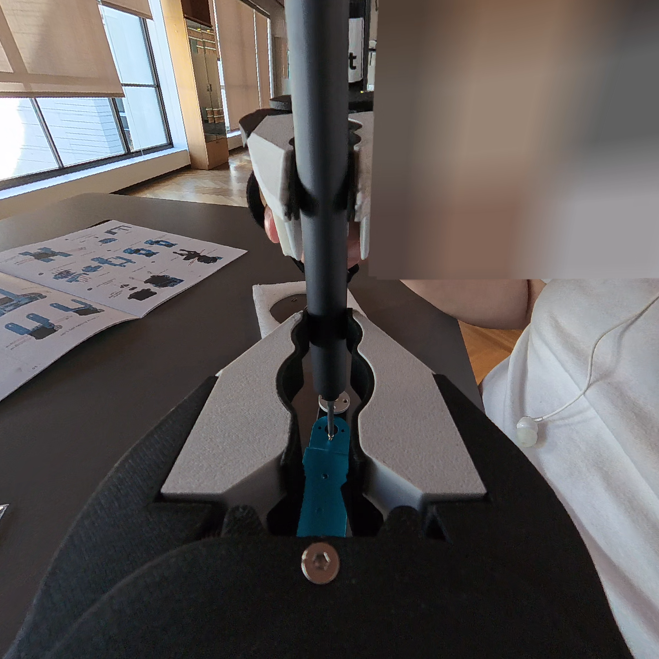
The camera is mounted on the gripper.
- What is the distance between the point at x=225, y=344 and the point at x=220, y=495, measured point to point? [cm] Return JSON.
- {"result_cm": 27.2}
- What's the spatial distance between the point at x=209, y=606 and the point at x=264, y=422? [cm] Return JSON.
- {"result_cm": 3.9}
- Let me know the depth of the point at x=209, y=606. [cm] Return JSON.
- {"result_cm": 4.4}
- How far is the point at x=264, y=422 from me, looking through this camera? [cm] Return JSON.
- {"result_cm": 7.9}
- So how far away from us is the point at x=53, y=357 in this picture? [cm] Return JSON.
- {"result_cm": 27.9}
